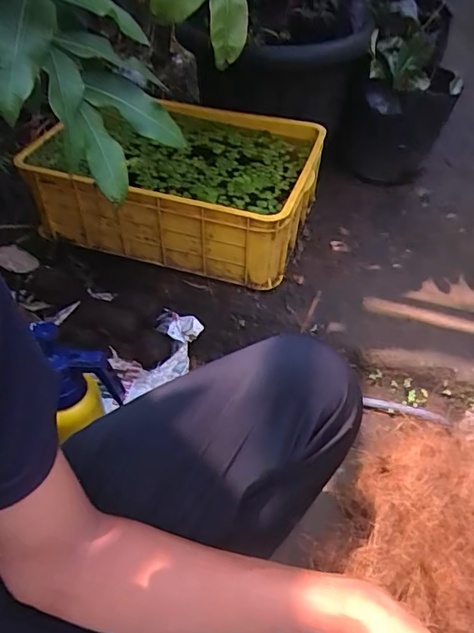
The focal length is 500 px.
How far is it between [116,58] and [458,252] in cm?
88.0

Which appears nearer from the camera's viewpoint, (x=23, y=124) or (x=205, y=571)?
(x=205, y=571)

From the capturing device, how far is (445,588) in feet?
1.91

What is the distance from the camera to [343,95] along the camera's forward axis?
3.866ft

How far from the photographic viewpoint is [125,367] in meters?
0.90

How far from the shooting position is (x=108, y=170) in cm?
50.9

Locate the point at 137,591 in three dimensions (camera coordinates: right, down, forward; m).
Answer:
(-0.077, 0.212, 0.386)

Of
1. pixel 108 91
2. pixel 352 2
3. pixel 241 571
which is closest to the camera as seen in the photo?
pixel 241 571

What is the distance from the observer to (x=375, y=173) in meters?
1.34

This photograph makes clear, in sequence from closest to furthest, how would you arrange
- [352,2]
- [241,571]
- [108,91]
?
1. [241,571]
2. [108,91]
3. [352,2]

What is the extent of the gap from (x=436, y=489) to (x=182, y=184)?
0.73 metres

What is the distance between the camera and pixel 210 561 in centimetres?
39.1

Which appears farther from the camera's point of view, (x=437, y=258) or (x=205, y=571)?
(x=437, y=258)

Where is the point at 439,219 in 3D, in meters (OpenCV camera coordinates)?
(0.495, -0.237, 1.218)

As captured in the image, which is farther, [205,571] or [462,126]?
[462,126]

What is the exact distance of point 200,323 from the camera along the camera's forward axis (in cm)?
104.3

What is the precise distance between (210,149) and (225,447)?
0.85 m

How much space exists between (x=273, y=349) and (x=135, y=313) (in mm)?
599

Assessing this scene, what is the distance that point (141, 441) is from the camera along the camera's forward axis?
46.1 cm

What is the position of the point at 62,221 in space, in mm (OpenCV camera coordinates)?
(-380, -207, 1090)

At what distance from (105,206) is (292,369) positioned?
0.71m

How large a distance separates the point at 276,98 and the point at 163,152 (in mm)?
379

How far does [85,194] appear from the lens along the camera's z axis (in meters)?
1.01
